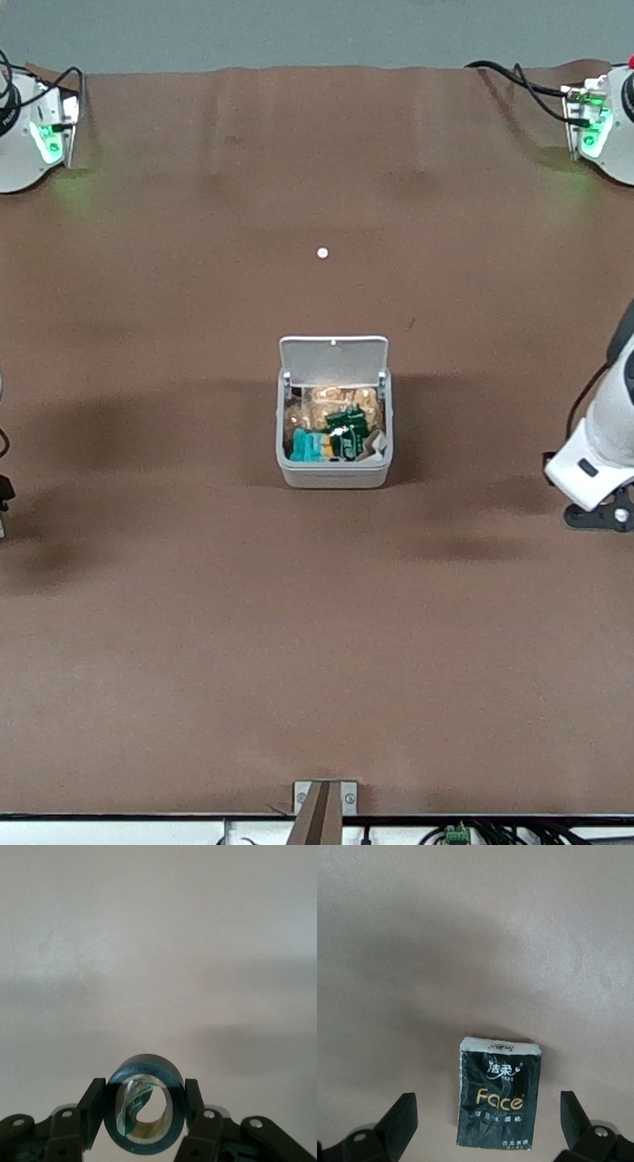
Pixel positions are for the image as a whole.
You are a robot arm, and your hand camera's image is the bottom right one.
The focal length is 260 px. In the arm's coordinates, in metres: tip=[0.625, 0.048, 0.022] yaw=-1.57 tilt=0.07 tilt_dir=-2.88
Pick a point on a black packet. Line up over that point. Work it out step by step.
Black packet: pixel (498, 1101)
Spot straight below the gripper: (488, 1097)
Error right in the image ≈ 0.006 m
Error up in the image ≈ 0.000 m
Image right, in the arm's axes = (cos(yaw), sin(yaw)) = (cos(-1.57), sin(-1.57)) = (0.001, -1.000)
Image up, in the arm's axes = (-sin(yaw), cos(yaw)) = (1.000, 0.001)
Move = error right × image right + error up × image up = 0.006 × (0.001, -1.000) + 0.000 × (1.000, 0.001) = (0.000, -0.006) m
Target = tip + move = (0.625, 0.048) + (0.000, -0.006) = (0.625, 0.042) m
Distance to move = √(0.000² + (-0.006)²) = 0.006 m
Lined up before moving (within 0.02 m)? 0.006 < 0.02, so yes
